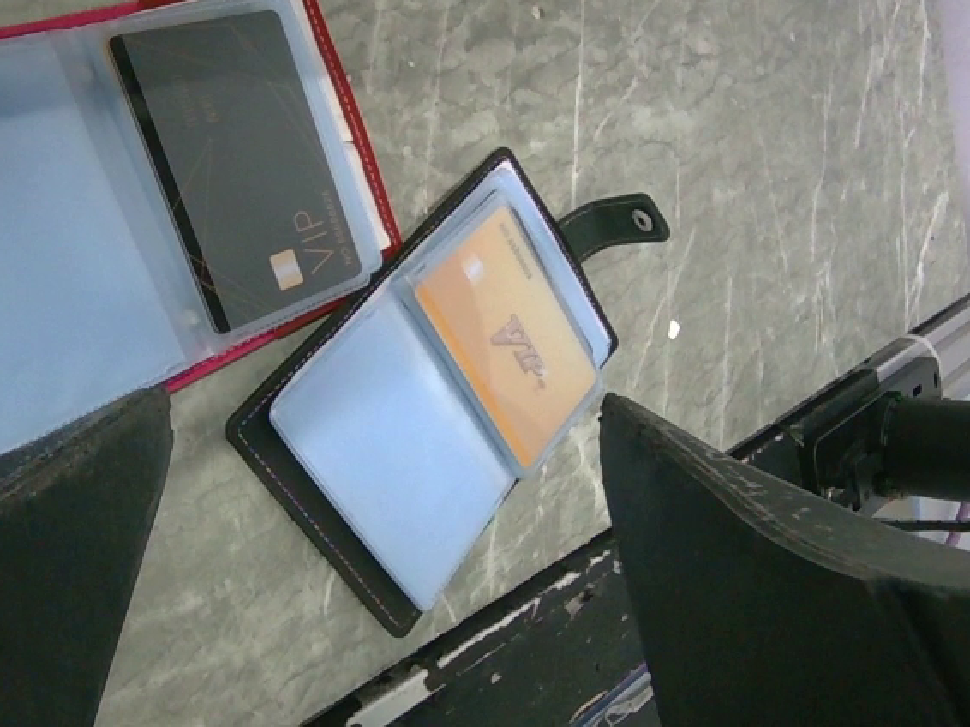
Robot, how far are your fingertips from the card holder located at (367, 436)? 95 millimetres
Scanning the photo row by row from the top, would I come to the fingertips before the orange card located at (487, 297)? no
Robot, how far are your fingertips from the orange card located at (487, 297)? 127 millimetres
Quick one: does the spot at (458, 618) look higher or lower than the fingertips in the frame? lower
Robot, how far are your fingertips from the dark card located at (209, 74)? 120 millimetres
